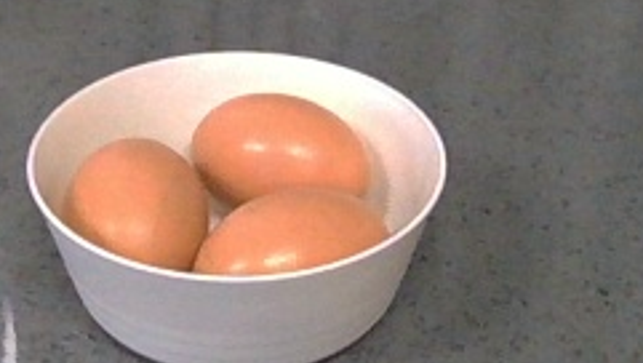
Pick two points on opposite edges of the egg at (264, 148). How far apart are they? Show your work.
Actual span ≈ 5.4 cm
Edges: (193, 153), (366, 143)
Span in pixels = √((366 - 193)² + (153 - 143)²) = 173 px
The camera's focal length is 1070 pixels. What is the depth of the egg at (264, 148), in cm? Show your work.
Depth = focal length × actual span / span in pixels = 1070 × 5.4 / 173 = 33.4 cm
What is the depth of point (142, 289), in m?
0.262
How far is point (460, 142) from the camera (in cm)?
39.5
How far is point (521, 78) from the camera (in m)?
0.440
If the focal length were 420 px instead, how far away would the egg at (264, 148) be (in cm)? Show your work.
Depth = focal length × actual span / span in pixels = 420 × 5.4 / 173 = 13.1 cm
